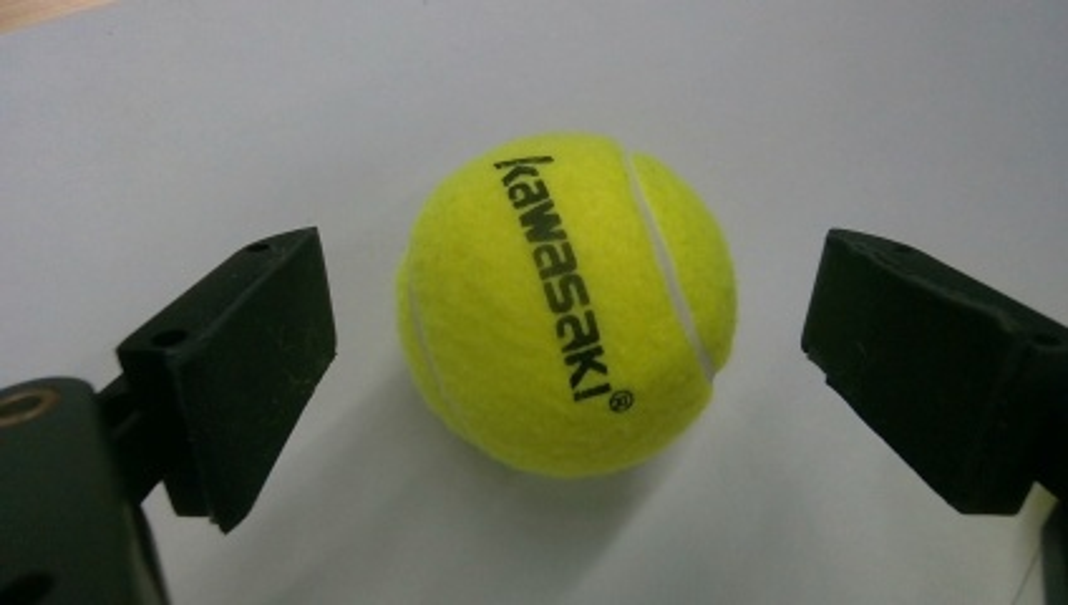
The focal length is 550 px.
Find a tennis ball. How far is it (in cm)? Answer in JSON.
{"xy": [565, 278], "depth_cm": 7.9}
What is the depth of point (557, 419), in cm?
8.3
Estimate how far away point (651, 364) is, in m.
0.082
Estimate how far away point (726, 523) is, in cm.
12.7
